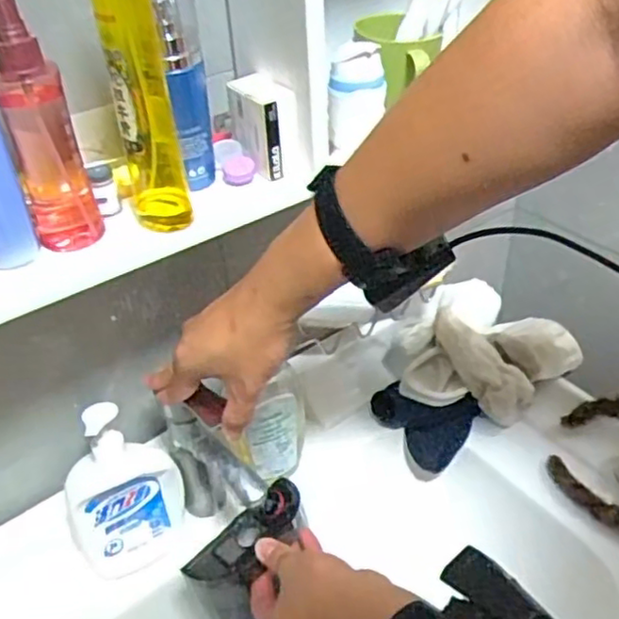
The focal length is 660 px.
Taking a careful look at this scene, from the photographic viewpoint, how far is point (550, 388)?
0.78 meters

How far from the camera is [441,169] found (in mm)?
356

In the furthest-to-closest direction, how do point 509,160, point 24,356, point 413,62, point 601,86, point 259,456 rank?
point 259,456 > point 24,356 > point 413,62 > point 509,160 > point 601,86

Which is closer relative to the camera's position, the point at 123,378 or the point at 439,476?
the point at 123,378

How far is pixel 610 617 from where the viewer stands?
24.59 inches

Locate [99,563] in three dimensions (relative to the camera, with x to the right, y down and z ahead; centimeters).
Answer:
(-20.9, 25.3, 66.3)

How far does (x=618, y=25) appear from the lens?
0.29 meters

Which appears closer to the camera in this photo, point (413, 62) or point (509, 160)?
point (509, 160)

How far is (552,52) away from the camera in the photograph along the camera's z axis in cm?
30.3

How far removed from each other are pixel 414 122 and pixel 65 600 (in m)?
0.56

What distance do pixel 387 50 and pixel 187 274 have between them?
0.27 meters

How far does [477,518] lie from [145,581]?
357mm

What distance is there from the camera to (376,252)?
1.377 ft

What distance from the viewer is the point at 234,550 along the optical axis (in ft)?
1.98

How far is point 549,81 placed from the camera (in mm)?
312

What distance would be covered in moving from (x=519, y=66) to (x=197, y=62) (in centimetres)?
24.8

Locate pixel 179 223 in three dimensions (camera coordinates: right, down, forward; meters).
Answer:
(-0.095, -0.062, 0.482)

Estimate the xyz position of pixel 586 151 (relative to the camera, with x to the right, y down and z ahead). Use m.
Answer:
(0.142, -0.081, 0.341)

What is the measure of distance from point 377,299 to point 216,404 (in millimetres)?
181

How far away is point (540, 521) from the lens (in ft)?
2.33

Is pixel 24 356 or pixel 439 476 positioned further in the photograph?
pixel 439 476

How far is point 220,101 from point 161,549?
1.471 feet

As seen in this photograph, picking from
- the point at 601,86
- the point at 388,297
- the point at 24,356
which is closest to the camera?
the point at 601,86
